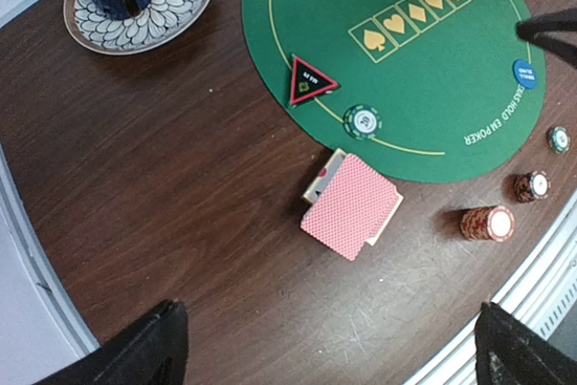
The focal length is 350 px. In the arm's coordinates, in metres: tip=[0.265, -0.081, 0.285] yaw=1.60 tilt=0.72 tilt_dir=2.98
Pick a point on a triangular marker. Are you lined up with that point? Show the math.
Triangular marker: pixel (310, 83)
Where the gripper would land, going straight down: (284, 266)
Error right in the picture ≈ 0.022 m
Error up in the picture ≈ 0.203 m
Picture right, in the arm's axes = (cos(yaw), sin(yaw)) = (cos(1.60), sin(1.60)) = (-0.029, 1.000)
Picture up, in the arm's axes = (-sin(yaw), cos(yaw)) = (-1.000, -0.029)
Move = error right × picture right + error up × picture up = 0.022 × (-0.029, 1.000) + 0.203 × (-1.000, -0.029) = (-0.204, 0.016) m
New position = tip + move = (0.265, -0.081) + (-0.204, 0.016) = (0.061, -0.065) m
Distance to move = √((-0.204)² + 0.016²) = 0.205 m
Lined up (within 0.02 m)? 0.205 ≥ 0.02, so no
